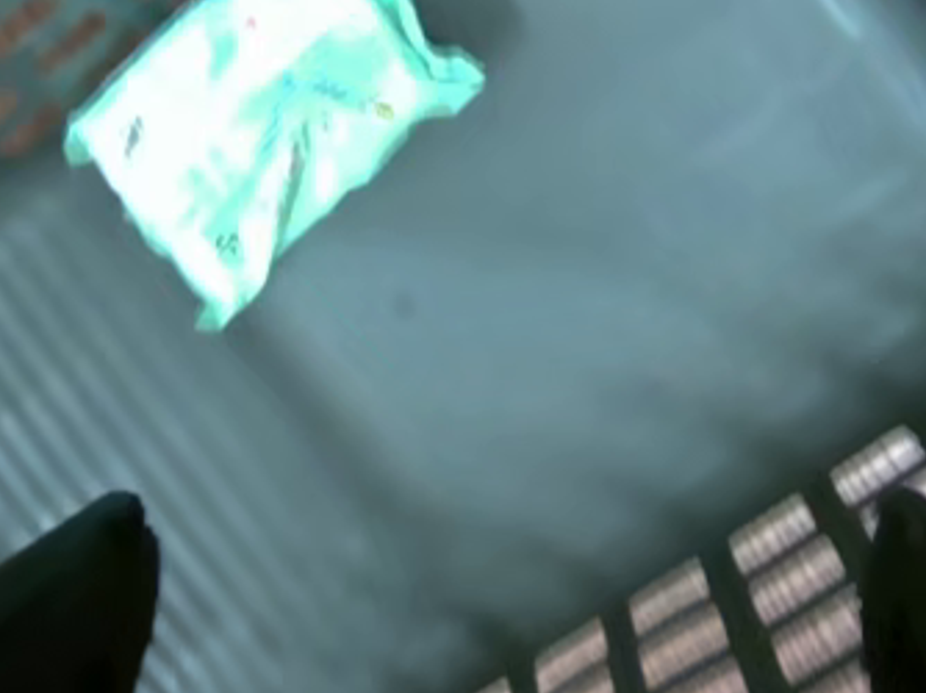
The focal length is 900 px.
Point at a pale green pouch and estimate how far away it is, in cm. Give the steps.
Position in the image: (259, 109)
Edges: (188, 7), (343, 192)
Apparent size = √((343 − 188)² + (192 − 7)²) = 241 px
Real size ≈ 7.0 cm
Distance from the camera = focal length × real size / apparent size = 900 × 7.0 / 241 = 26.1 cm
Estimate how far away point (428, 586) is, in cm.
30.1
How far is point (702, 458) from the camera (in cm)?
28.4
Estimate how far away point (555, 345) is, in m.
0.29
